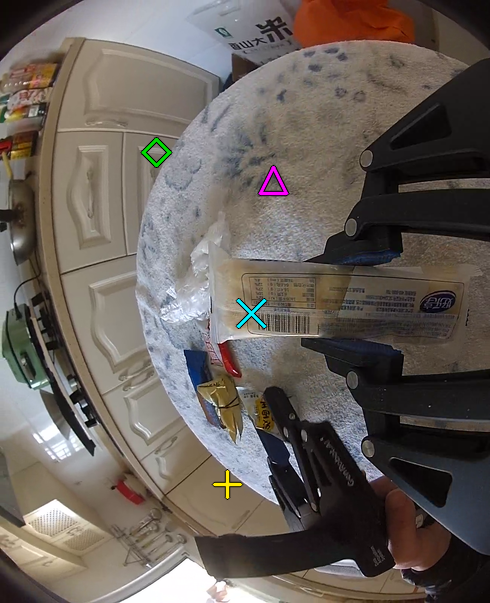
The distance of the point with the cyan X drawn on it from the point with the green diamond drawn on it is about 29.8 in.
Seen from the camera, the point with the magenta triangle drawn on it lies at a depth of 5.4 in.
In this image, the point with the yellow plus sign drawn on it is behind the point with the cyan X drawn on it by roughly 35.8 in.
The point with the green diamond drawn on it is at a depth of 23.2 in.
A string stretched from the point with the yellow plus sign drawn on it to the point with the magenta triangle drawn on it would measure 54.7 in.
